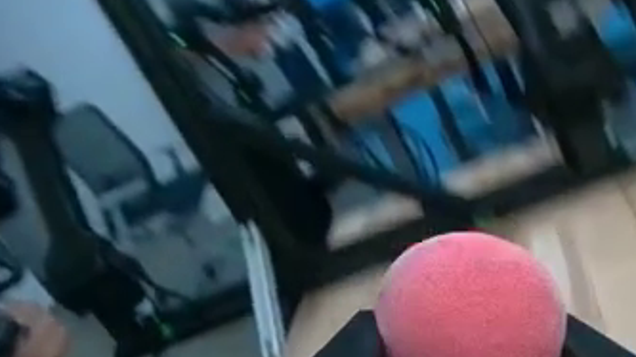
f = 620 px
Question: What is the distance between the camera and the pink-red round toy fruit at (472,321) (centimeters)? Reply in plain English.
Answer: The camera is separated from the pink-red round toy fruit at (472,321) by 8.6cm.

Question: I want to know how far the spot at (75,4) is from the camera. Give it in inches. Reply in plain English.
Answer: From the viewpoint of this photo, the spot at (75,4) is 148.5in away.

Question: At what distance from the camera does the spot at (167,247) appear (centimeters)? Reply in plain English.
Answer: The z-distance from the camera to the spot at (167,247) is 355.0cm.

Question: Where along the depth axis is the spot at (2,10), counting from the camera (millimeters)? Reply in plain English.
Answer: From where the picture was taken, the spot at (2,10) is about 3860mm away.

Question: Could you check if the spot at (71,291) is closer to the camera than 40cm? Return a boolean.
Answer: false

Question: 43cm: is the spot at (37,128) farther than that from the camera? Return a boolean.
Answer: true

